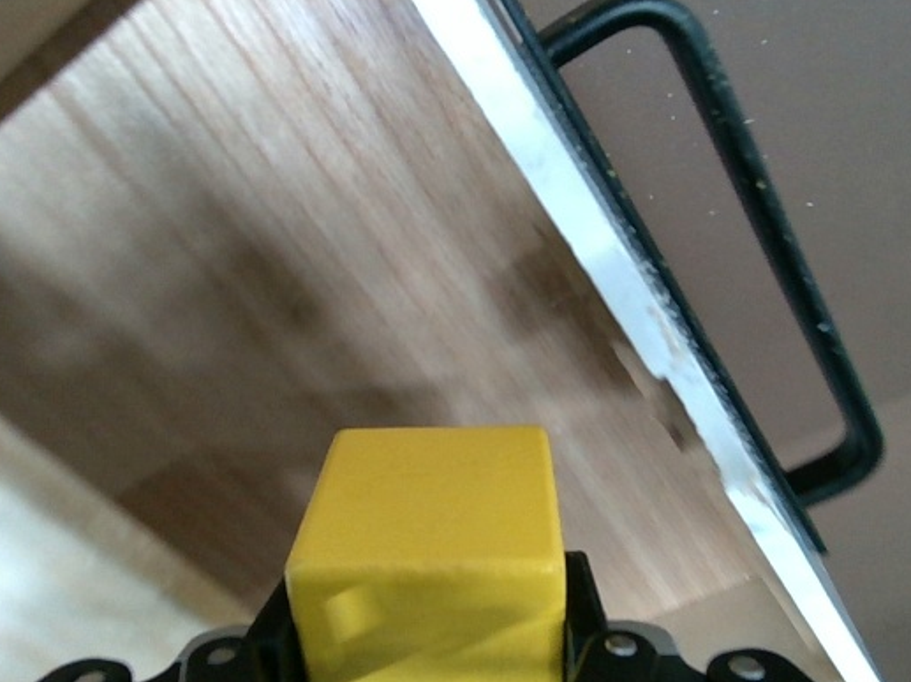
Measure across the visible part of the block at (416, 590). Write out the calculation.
Real span ≈ 4.9 cm
Endpoints: (289, 590), (564, 590)
Span in pixels = 564 − 289 = 275 px
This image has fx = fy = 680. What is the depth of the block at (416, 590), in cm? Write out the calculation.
Depth = focal length × real span / span in pixels = 680 × 4.9 / 275 = 12.1 cm
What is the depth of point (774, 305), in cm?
35.5
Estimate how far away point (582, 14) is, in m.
0.158
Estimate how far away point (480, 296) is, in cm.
23.4
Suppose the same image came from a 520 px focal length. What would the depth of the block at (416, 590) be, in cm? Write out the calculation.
Depth = focal length × real span / span in pixels = 520 × 4.9 / 275 = 9.3 cm
